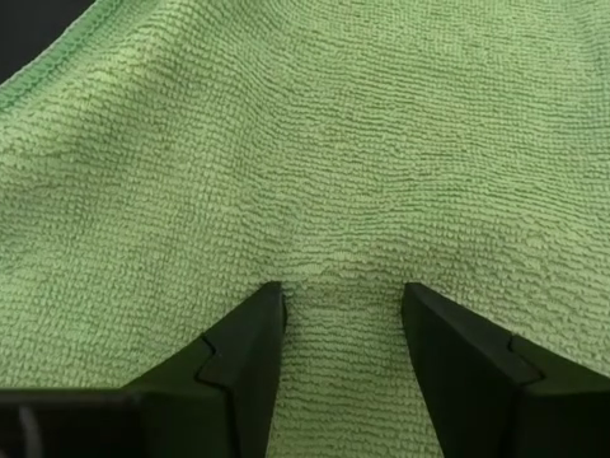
Operator: How far does the spot at [108, 65] lie from the point of view of this shot?
Robot: Looks like 11.9 centimetres.
Operator: Which object has the greater depth, the spot at [594, 350] or the spot at [258, 375]?
Robot: The spot at [594, 350] is more distant.
Operator: The spot at [366, 24] or the spot at [550, 308]: which one is nearer the camera?
Robot: The spot at [550, 308] is nearer.
Operator: i need the depth for the spot at [103, 96]
Robot: It's roughly 11.9 centimetres from the lens.
Operator: how far away is the spot at [202, 65] from the camera in this shot
Robot: Looks like 12.7 centimetres.
